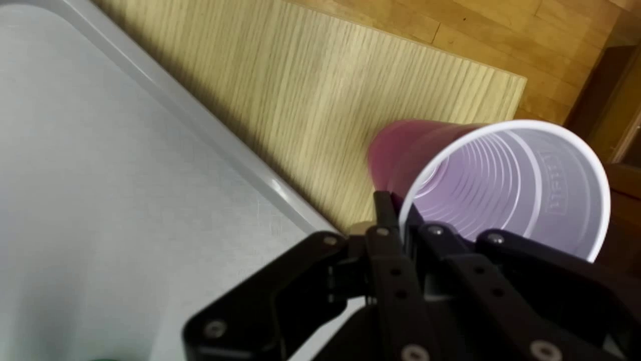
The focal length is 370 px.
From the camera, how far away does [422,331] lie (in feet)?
0.250

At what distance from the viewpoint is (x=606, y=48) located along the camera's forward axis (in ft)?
3.504

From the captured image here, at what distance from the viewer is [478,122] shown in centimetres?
27.5

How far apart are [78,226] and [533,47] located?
3.835ft

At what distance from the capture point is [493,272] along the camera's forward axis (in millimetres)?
99

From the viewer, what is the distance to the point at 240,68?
241mm

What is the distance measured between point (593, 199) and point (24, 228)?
1.066 feet

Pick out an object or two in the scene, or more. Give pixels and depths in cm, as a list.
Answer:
- grey tray (125, 175): 24.6 cm
- purple cup (493, 180): 20.9 cm
- bench (310, 110): 25.5 cm

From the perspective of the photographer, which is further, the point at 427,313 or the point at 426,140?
the point at 426,140

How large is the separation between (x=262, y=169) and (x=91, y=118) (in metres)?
0.112

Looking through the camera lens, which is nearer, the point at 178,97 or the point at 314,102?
the point at 178,97

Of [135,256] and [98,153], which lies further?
[135,256]

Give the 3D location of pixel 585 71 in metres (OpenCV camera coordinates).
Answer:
(0.772, -0.323, 1.082)

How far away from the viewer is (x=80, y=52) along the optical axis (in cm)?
22.2

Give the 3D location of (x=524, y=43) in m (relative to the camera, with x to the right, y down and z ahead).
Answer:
(0.564, -0.386, 1.031)

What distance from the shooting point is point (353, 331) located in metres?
0.088

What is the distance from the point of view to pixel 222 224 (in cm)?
26.6

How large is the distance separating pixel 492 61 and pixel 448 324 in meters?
1.106
